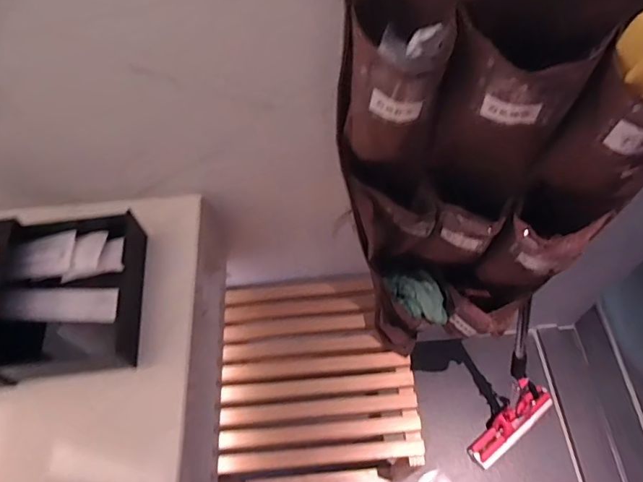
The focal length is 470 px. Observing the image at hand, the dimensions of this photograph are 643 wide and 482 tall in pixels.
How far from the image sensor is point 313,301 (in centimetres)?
103.8

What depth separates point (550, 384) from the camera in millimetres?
1349

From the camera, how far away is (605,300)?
146.6cm

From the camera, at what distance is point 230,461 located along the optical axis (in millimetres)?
892

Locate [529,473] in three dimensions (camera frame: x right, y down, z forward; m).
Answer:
(0.559, 0.625, 1.231)

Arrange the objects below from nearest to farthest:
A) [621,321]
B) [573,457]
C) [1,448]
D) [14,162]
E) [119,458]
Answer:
[14,162], [1,448], [119,458], [573,457], [621,321]

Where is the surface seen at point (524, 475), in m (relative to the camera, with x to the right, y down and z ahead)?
(0.543, 0.628, 1.230)

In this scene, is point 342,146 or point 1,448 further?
point 1,448

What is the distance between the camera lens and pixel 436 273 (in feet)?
2.866

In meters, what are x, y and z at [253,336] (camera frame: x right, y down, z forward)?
(-0.145, 0.209, 1.024)

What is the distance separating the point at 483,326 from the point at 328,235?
13.29 inches

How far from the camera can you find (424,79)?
45.5 centimetres

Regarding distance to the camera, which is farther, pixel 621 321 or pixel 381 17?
pixel 621 321

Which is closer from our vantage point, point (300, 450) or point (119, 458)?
point (300, 450)

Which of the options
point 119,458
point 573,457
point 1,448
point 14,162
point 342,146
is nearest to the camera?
point 342,146

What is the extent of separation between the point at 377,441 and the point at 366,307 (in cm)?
27.3

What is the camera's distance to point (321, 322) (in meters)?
1.041

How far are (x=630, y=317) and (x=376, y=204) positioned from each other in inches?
45.84

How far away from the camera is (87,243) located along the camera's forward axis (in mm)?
723

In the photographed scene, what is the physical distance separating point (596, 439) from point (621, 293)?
459 mm

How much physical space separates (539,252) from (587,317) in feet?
3.347

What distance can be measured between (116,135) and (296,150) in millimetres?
256

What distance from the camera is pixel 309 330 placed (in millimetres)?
1045
